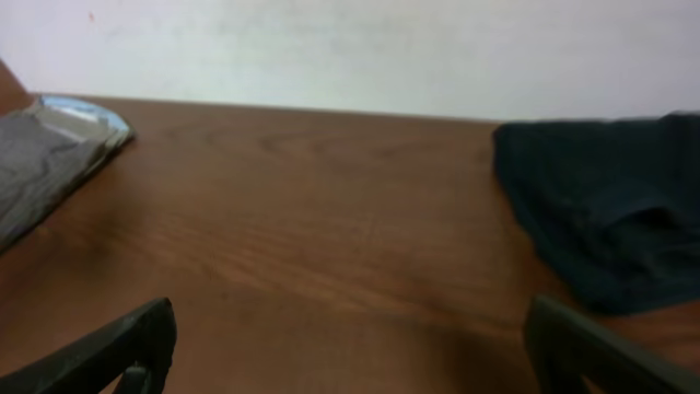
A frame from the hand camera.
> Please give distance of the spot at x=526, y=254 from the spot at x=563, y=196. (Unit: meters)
0.071 meters
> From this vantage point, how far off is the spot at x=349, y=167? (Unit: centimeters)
50.8 centimeters
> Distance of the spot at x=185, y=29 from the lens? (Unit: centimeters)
59.9 centimeters
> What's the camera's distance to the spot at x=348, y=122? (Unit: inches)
23.3 inches
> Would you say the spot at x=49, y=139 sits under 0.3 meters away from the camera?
nope
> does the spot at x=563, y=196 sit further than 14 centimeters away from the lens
yep
